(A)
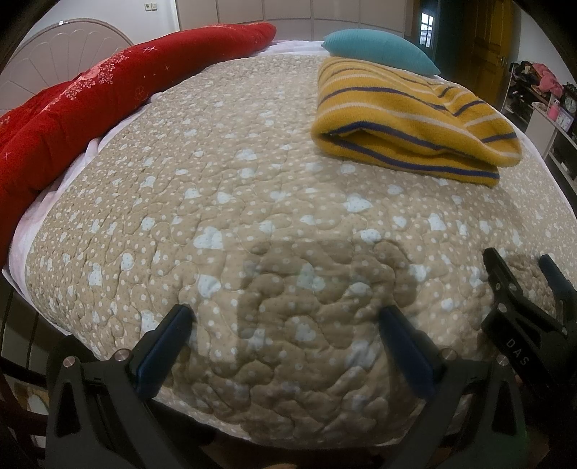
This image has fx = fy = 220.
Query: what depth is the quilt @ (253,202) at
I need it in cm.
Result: About 14.5 cm.
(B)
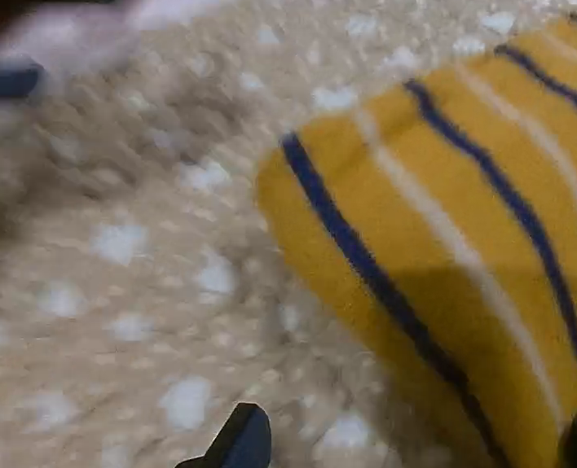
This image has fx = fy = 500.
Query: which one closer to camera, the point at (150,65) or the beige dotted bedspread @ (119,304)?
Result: Going with the beige dotted bedspread @ (119,304).
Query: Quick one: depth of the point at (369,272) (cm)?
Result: I'd say 12.5 cm.
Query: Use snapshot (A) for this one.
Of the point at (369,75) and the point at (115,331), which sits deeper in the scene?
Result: It's the point at (369,75).
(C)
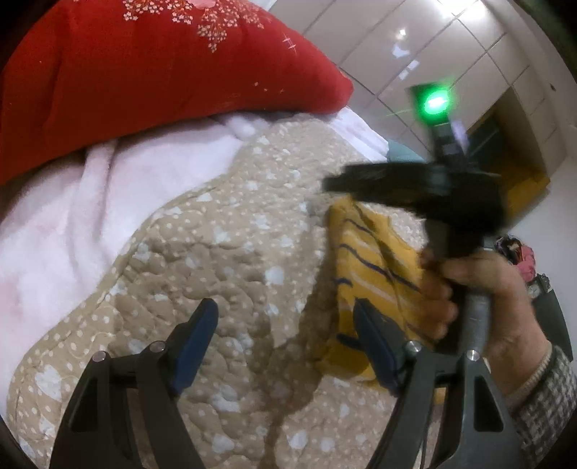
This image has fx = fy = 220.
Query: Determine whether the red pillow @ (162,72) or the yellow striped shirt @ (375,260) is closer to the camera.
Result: The closer one is the red pillow.
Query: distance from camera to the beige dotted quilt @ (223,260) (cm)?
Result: Its depth is about 14.4 cm.
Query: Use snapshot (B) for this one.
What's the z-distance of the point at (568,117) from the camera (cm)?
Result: Roughly 13.4 cm from the viewpoint.
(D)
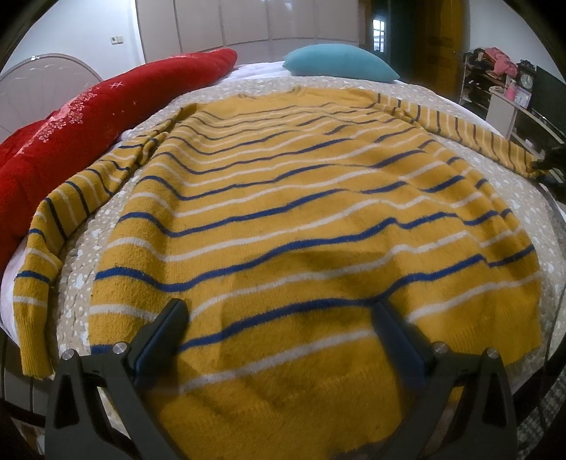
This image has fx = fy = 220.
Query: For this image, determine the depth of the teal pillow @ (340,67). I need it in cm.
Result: Close to 57.7 cm.
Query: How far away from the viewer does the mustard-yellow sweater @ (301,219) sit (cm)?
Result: 13.9 cm or so.
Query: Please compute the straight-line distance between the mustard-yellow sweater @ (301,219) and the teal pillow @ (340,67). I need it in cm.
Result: Straight line: 75.7 cm.
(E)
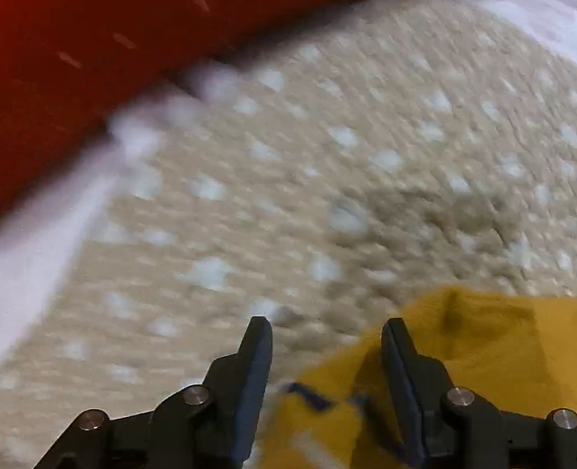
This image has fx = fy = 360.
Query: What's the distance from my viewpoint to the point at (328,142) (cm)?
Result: About 17.8 cm.
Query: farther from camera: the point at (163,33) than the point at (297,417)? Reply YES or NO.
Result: YES
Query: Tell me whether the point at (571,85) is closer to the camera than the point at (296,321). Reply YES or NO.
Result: NO
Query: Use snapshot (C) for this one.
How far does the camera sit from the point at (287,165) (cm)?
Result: Somewhere near 24.8 cm.
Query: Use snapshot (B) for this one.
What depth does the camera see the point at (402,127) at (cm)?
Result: Looks like 14.5 cm.
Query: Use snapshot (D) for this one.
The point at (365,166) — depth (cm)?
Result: That's 17.8 cm.
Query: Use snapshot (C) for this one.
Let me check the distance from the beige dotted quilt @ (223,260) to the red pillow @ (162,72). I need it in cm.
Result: approx 15.3 cm
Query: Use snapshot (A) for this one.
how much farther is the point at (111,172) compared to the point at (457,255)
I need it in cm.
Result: The point at (111,172) is farther by 7.4 cm.
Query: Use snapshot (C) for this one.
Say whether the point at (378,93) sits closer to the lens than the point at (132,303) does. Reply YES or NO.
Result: NO
